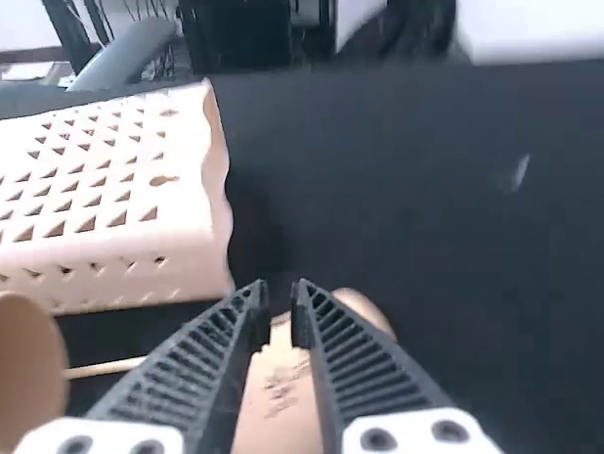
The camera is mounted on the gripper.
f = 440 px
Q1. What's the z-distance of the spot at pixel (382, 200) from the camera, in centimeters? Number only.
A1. 28.3

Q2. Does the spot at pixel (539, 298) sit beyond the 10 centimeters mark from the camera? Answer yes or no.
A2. Yes

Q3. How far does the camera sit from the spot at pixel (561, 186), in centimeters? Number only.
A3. 27.2

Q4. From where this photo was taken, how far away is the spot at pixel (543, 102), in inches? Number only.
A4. 12.4

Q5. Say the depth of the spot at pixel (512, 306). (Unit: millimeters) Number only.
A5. 234

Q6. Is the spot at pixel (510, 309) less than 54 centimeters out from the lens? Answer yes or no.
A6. Yes

